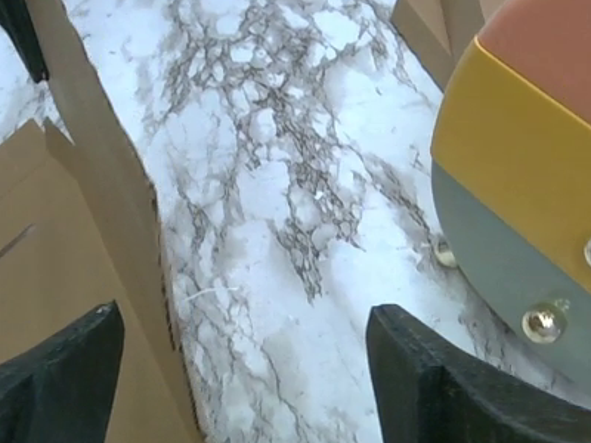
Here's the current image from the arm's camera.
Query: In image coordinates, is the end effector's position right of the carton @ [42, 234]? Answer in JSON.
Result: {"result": true}
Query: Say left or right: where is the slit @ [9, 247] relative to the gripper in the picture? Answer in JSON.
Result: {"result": "left"}
